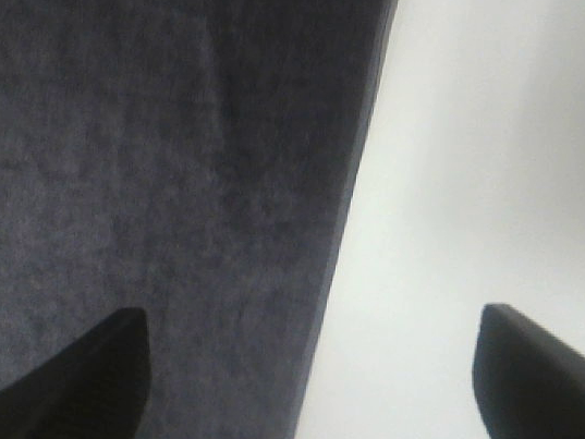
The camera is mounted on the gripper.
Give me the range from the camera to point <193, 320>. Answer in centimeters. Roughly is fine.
34
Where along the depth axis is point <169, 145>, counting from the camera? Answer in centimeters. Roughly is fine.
32
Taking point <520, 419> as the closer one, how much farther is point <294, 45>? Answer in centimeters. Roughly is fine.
19
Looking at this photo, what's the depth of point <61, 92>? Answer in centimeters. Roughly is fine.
33
